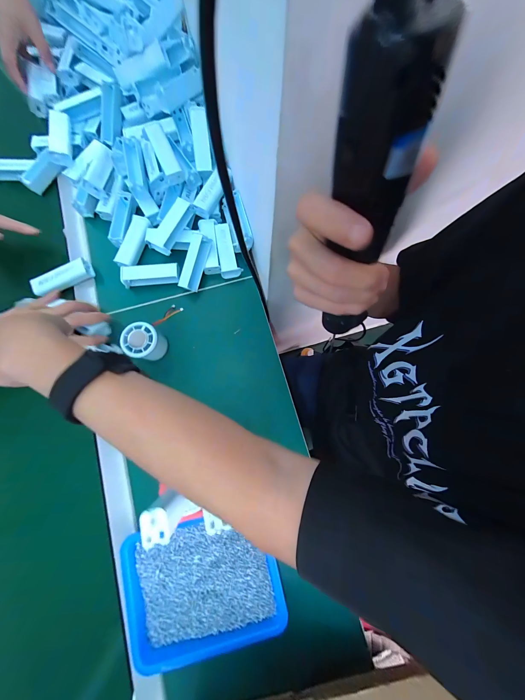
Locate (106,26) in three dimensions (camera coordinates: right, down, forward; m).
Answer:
(-0.325, -0.675, 0.502)

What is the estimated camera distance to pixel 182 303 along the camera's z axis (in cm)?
46.4

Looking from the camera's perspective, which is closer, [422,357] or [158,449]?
[158,449]

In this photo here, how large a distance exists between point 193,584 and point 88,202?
0.696 m

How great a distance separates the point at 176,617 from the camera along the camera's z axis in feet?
1.177

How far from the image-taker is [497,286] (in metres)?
0.216

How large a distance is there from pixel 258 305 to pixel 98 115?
0.535 metres

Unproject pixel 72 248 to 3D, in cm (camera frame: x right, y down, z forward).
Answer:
(-39.8, -21.3, 50.5)

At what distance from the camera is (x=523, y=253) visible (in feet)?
0.653

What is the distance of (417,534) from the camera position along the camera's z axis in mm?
144

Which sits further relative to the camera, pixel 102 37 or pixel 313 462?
pixel 102 37

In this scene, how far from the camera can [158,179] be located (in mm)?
461

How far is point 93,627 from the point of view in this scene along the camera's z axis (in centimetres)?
72.5

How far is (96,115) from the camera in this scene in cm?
51.4

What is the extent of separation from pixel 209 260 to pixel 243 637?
1.929 ft

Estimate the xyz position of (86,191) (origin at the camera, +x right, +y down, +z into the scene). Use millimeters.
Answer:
(-337, -304, 462)

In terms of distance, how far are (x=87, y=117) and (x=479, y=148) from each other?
716mm

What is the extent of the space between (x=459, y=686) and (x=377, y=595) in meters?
0.040

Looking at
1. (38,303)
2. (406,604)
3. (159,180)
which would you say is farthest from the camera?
(159,180)

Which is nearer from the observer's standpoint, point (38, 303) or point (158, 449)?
point (158, 449)

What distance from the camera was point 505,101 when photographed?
19.7 cm

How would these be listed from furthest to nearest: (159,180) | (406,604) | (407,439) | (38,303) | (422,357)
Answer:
(159,180) > (38,303) > (407,439) > (422,357) > (406,604)
